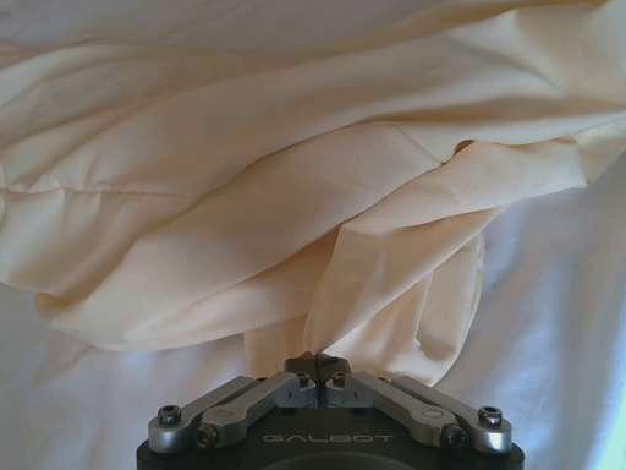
**Question:** How far is pixel [295, 253] from where the picture was taken?
1) 17.2 inches
2) 9.9 inches
**Answer:** 2)

**Question:** So how far is pixel [53, 304] from pixel [301, 306]?
1) 12.2 inches
2) 8.2 inches
3) 5.6 inches
**Answer:** 3)

**Question:** What distance separates pixel [187, 220] from the camera?
1) 9.7 inches
2) 36.0 inches
3) 15.0 inches
4) 23.3 inches
**Answer:** 1)

**Question:** Between pixel [133, 233] and pixel [295, 253], how far is it?
1) 2.3 inches
2) 3.5 inches
**Answer:** 2)

**Question:** Distance of pixel [187, 220] relative to pixel [390, 350]?
1) 4.8 inches
2) 3.3 inches
**Answer:** 1)

**Question:** I'd like the distance from the camera to pixel [301, 306].
1) 21.0 inches
2) 10.0 inches
**Answer:** 2)

